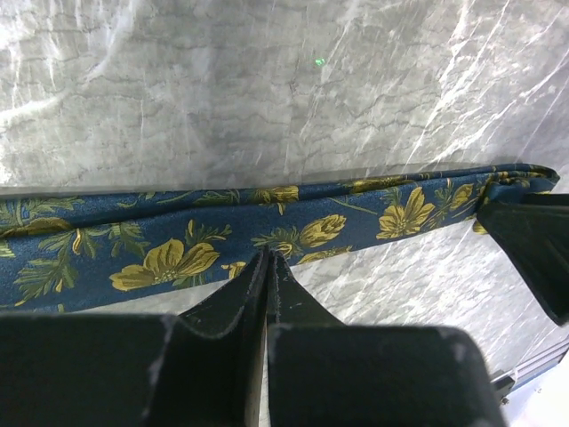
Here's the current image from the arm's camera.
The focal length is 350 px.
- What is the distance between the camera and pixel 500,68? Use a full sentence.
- Pixel 500,68 is at a depth of 7.8 inches.
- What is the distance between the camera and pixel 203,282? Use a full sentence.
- Pixel 203,282 is at a depth of 6.3 inches.
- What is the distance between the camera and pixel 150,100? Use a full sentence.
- Pixel 150,100 is at a depth of 4.8 inches.
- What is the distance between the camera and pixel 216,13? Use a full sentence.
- Pixel 216,13 is at a depth of 4.7 inches.
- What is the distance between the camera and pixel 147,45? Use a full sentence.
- Pixel 147,45 is at a depth of 4.5 inches.
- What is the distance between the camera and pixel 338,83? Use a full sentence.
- Pixel 338,83 is at a depth of 6.1 inches.
